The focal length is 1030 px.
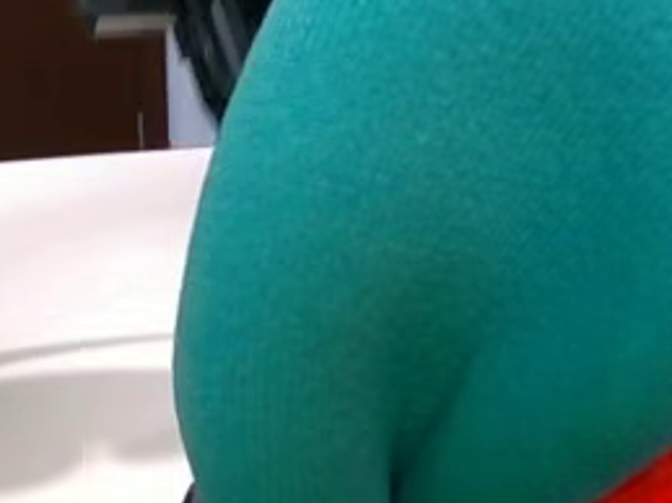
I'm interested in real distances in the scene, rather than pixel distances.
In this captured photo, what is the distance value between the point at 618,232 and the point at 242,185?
0.022m

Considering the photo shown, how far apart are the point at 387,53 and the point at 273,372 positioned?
0.020 m

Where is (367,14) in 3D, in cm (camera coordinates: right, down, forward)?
(0.2, -1.3, 6.1)

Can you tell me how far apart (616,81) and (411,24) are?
12 millimetres

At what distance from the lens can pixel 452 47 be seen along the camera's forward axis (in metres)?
0.061

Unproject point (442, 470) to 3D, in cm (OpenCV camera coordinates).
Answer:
(0.6, 1.3, 6.2)

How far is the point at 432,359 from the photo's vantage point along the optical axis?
6.1 centimetres

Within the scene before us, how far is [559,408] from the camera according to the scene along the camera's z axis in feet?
0.199

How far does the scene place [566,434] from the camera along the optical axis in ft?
0.199

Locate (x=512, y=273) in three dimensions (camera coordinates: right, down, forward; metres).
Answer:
(0.010, 0.001, 0.062)

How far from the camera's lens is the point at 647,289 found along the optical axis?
0.198 ft

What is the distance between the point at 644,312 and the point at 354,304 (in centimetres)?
1.7

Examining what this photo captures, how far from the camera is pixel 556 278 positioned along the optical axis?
62mm

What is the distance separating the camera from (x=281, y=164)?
0.062m

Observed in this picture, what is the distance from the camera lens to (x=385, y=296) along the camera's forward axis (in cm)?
6.0

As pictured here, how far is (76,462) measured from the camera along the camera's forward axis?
397 millimetres

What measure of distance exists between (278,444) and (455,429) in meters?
0.011
